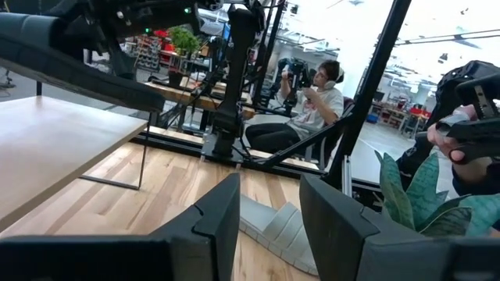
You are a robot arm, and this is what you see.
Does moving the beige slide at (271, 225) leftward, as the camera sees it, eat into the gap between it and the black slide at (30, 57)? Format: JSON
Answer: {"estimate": "yes"}
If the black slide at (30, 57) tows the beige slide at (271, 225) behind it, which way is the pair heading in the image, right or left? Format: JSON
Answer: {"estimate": "left"}
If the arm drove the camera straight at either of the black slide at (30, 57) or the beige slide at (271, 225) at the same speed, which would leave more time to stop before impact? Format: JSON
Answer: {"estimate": "the beige slide"}
